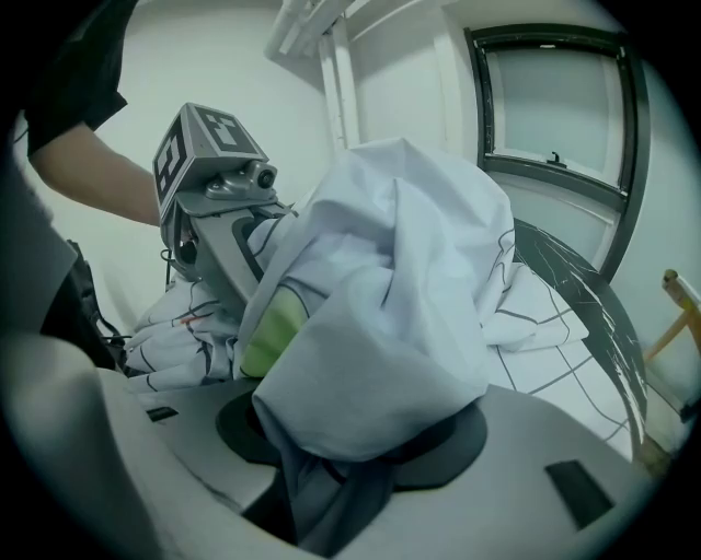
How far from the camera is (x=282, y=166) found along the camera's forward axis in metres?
1.075

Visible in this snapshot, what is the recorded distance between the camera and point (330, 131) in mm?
1109

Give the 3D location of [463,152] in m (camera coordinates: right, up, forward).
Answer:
(0.550, 0.618, 0.595)

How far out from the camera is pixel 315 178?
1254 millimetres

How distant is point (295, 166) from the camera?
112.6 centimetres

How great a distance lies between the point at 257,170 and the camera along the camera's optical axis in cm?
12.3

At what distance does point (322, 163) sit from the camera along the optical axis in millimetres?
1218

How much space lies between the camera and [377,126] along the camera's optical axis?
846 mm

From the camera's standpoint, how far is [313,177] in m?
1.243

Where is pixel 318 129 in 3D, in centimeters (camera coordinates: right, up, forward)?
(-26.6, 121.5, 105.9)

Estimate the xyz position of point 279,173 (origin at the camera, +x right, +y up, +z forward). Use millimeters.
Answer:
(-548, 816, 1092)

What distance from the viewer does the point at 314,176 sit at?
124.2 centimetres
